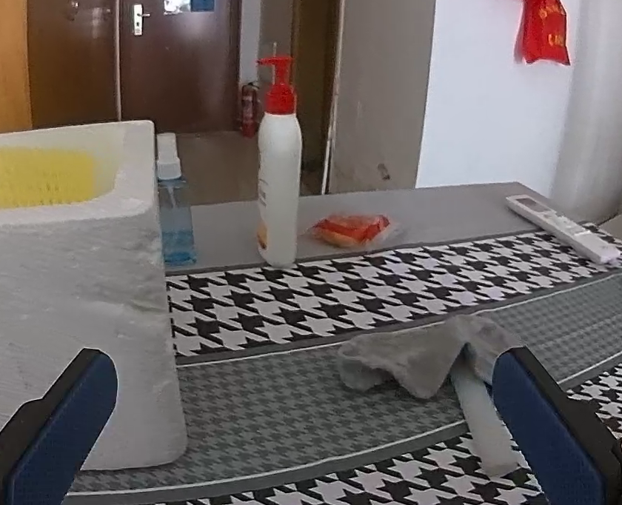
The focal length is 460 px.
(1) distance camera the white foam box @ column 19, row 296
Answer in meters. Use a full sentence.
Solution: From the viewpoint of this photo, the white foam box @ column 19, row 296 is 0.162 m away.
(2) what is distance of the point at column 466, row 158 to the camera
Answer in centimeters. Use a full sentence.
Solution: The camera sees the point at column 466, row 158 at a depth of 157.3 cm.
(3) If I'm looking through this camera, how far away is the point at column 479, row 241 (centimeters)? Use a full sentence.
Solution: From the lens, the point at column 479, row 241 is about 52.6 cm away.
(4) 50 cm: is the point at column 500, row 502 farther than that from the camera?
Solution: Nope
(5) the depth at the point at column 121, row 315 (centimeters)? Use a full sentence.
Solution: The depth of the point at column 121, row 315 is 18.3 cm.
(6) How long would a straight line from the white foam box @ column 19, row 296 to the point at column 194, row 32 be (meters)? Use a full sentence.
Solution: The actual distance between the white foam box @ column 19, row 296 and the point at column 194, row 32 is close to 3.786 m.
